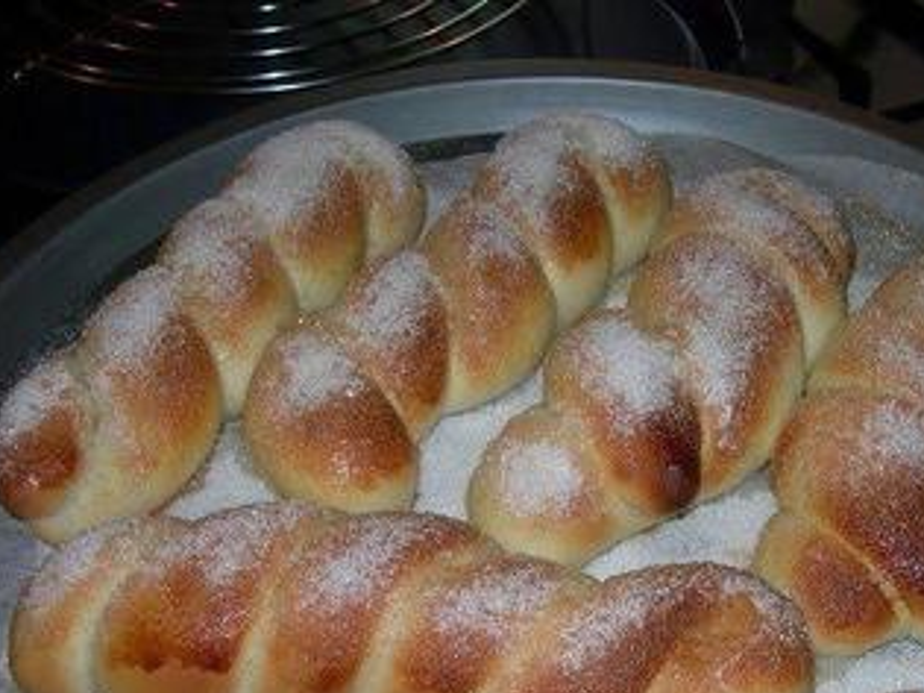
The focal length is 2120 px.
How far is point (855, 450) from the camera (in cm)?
53.0
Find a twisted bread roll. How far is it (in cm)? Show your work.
Position in the image: (409, 641)
Edges: (22, 600), (808, 676)
Size in the image = sqrt((808 - 22)**2 + (676 - 600)**2) = 790 px
Real size ~ 18.5 cm
Depth = focal length * real size / size in the image = 2120 * 18.5 / 790 = 49.6 cm
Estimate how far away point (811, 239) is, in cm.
57.6
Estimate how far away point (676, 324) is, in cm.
55.3
